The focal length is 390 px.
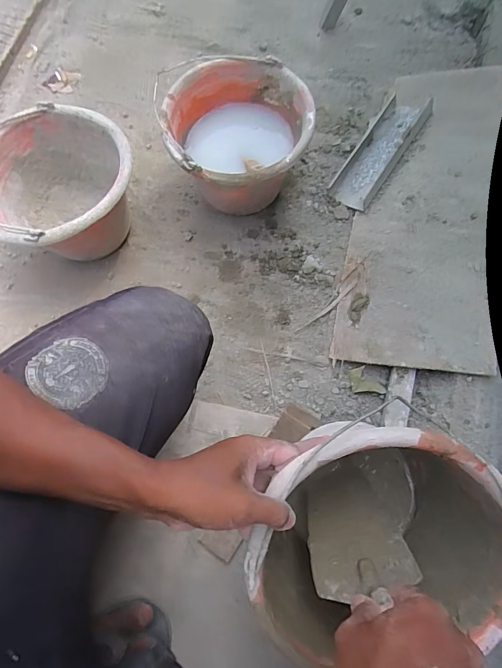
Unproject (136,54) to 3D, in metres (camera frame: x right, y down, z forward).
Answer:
(-0.246, -0.598, 0.840)

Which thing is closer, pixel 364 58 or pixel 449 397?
pixel 449 397

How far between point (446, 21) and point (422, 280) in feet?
2.405

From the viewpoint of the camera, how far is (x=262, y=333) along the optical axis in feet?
2.196

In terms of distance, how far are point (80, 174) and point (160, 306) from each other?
1.503ft

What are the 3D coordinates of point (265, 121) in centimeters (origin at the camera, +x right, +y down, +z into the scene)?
(2.5, -38.1, 70.4)

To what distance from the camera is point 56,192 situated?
2.370 feet

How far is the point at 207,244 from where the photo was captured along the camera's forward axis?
0.718 metres

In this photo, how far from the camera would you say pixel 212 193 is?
655 mm

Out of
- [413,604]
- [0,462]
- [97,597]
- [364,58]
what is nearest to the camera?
[413,604]

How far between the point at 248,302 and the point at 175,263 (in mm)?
150

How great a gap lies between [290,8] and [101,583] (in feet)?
3.848

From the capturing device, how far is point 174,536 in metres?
0.557

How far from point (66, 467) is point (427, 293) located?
562 mm

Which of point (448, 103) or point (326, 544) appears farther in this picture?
point (448, 103)

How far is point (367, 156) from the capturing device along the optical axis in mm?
755

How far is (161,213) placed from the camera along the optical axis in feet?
2.442

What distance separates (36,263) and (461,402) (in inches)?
29.90

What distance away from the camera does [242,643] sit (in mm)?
504

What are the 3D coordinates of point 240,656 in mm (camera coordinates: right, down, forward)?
(-13, 410, 499)

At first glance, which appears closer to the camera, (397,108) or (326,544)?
(326,544)

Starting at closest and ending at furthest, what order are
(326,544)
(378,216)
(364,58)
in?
(326,544) < (378,216) < (364,58)

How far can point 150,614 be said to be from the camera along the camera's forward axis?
509 millimetres
